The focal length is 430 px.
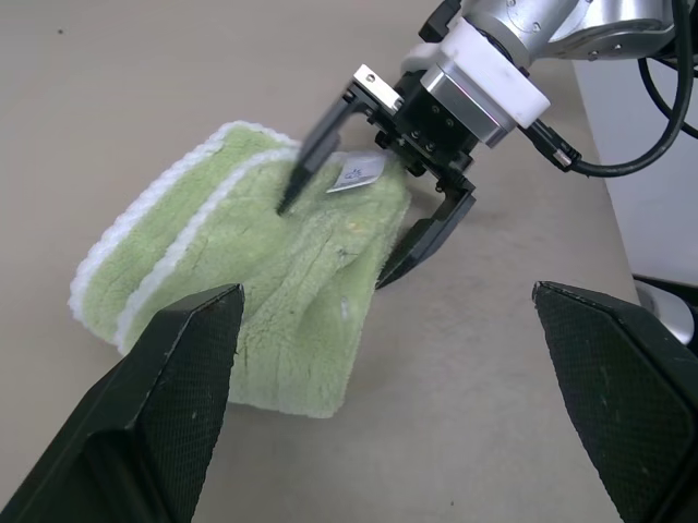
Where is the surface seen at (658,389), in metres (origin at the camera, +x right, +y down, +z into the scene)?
(0.045, 0.018, 0.062)

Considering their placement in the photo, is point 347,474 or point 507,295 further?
point 507,295

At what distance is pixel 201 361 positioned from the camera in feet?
0.250

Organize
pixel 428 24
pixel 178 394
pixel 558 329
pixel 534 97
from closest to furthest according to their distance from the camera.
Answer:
pixel 178 394
pixel 558 329
pixel 534 97
pixel 428 24

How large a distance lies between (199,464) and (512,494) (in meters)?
0.146

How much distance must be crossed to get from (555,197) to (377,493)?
215 millimetres

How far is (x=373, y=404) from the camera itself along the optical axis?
18.5cm

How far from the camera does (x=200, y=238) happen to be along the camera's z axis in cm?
18.4

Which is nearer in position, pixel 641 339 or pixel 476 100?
pixel 641 339

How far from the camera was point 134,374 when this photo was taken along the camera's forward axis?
0.205ft

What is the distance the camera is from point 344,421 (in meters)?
0.179

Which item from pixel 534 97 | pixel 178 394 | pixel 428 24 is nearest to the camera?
pixel 178 394

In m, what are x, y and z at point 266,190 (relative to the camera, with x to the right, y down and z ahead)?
(-0.040, -0.036, 0.212)

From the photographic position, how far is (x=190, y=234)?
0.185 m

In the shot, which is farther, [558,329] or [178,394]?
[558,329]

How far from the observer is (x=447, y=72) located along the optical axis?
0.160 metres

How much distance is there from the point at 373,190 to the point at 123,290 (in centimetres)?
12.7

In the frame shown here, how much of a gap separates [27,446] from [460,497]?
16.8 centimetres

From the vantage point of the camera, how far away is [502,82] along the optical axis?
6.29 inches

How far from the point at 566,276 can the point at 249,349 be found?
0.595ft

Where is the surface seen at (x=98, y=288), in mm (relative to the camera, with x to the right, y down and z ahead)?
(-99, 10, 170)

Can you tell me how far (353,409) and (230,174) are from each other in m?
0.125

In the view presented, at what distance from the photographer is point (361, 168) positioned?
0.227 meters
